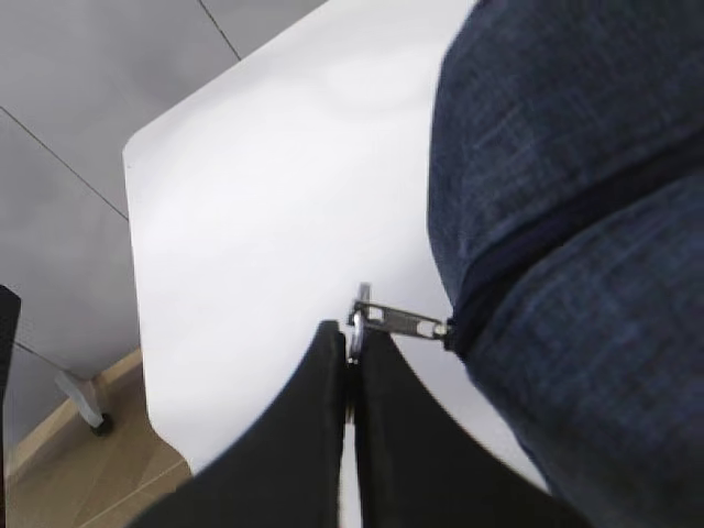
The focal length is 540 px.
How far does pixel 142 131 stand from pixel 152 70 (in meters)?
0.467

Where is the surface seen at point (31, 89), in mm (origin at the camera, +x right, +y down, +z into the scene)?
(-571, -273, 963)

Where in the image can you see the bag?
[572, 220]

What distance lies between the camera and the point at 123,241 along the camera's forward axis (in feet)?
3.996

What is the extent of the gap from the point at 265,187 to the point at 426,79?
0.534 feet

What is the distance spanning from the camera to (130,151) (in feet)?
2.052

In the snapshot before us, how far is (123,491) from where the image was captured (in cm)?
119.2

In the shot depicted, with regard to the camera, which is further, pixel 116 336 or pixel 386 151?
pixel 116 336

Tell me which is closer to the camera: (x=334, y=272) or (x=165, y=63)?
(x=334, y=272)

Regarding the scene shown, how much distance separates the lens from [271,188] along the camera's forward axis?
45.4 centimetres

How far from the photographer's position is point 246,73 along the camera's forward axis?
0.620 m

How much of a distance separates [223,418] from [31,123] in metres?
0.901

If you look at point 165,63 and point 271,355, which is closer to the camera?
point 271,355

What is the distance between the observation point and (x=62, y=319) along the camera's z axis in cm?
127.7

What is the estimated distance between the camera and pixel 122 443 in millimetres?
1288

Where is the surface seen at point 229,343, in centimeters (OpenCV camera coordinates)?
(-8.3, 6.7, 36.1)

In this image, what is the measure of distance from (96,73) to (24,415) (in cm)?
90.2

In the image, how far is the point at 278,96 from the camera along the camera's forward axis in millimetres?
549
